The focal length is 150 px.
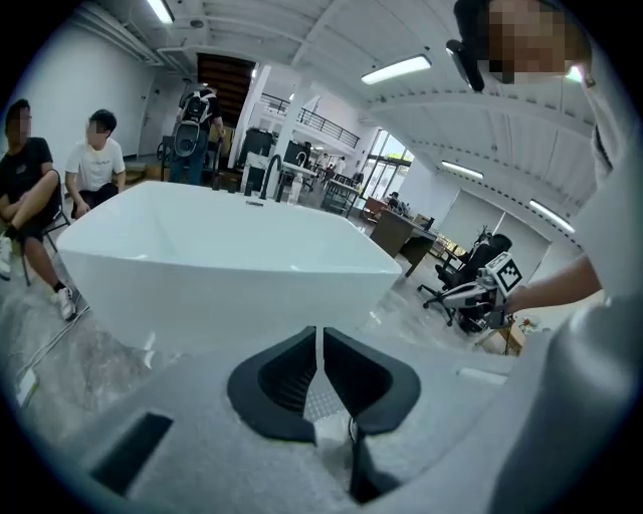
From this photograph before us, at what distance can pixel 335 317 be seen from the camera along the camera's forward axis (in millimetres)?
748

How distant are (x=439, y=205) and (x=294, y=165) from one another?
497.8 centimetres

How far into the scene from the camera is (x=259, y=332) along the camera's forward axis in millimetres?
585

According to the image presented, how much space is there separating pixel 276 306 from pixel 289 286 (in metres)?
0.109

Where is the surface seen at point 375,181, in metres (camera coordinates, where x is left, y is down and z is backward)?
(-1.962, -2.680, -5.031)

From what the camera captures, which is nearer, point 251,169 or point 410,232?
point 410,232

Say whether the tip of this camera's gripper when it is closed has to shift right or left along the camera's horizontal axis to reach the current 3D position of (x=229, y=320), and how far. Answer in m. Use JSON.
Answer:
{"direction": "left", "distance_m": 0.336}

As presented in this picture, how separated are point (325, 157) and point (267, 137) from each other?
2.553m

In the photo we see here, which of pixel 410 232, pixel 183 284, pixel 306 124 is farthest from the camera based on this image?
pixel 306 124

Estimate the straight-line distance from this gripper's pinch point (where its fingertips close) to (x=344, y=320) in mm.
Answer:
794

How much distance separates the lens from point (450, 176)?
397.2 cm

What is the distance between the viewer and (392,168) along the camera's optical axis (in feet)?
15.292

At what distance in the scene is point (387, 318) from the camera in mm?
1246

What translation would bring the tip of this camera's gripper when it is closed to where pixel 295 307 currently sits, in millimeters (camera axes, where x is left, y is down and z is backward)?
(105, 150, -449)

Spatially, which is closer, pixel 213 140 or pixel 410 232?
pixel 410 232

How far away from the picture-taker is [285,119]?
88.86 inches

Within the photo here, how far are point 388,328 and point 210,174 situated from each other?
11.591 feet

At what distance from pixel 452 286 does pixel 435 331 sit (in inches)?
23.93

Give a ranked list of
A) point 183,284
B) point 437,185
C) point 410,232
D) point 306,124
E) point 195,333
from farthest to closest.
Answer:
point 437,185, point 306,124, point 410,232, point 195,333, point 183,284

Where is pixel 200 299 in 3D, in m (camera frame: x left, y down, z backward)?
(0.356, 0.133, -0.370)

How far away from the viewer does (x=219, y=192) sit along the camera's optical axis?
2.531ft

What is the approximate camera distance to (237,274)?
369 millimetres

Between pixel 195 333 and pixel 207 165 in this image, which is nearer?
pixel 195 333

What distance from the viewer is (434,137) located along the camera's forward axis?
262.2 centimetres

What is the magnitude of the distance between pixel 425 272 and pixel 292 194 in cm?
312.8

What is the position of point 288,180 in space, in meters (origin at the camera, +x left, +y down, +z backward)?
(0.768, -1.776, -3.354)

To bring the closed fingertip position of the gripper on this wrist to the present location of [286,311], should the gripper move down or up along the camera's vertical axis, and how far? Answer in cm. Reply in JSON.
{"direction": "down", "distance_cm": 16.6}
